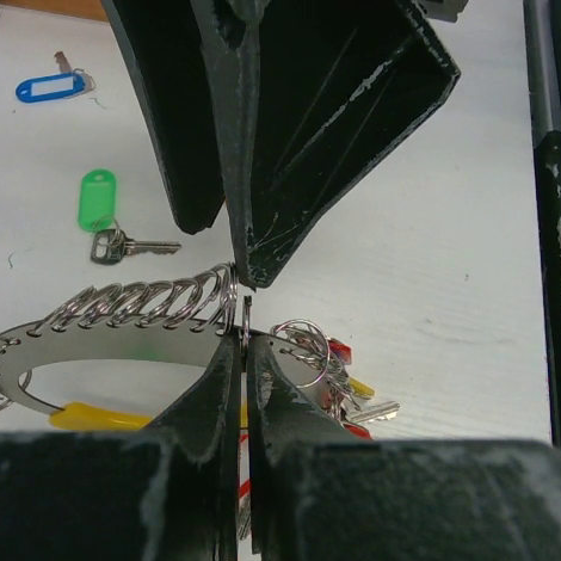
teleop here, will the green-tagged key at pixel (102, 201) fit between the pads at 4.2 centimetres open?
yes
Which is closest to the camera between the green-tagged key at pixel (102, 201) and the blue-tagged key at pixel (48, 87)?
the green-tagged key
